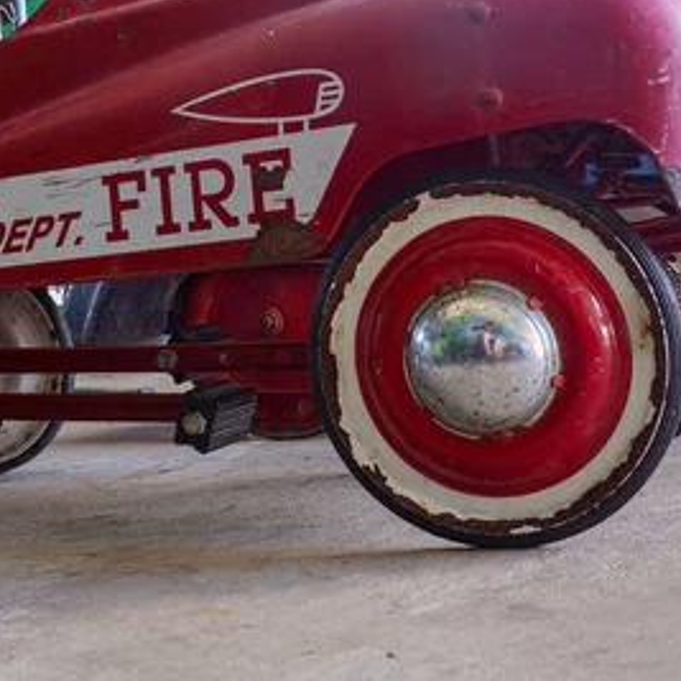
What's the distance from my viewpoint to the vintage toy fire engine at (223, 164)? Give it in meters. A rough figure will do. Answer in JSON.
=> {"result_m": 1.4}
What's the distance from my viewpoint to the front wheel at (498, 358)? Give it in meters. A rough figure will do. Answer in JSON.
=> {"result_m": 1.3}
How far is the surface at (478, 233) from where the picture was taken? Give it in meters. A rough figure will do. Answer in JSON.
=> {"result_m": 1.3}
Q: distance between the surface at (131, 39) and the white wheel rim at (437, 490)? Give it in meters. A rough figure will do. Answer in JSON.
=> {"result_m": 0.4}
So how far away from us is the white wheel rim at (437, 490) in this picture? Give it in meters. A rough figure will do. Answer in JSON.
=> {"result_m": 1.3}
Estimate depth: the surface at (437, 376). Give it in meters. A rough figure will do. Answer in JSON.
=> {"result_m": 1.3}
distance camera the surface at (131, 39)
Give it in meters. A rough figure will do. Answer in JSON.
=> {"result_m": 1.4}
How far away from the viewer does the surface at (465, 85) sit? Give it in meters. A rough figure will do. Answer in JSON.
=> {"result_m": 1.3}
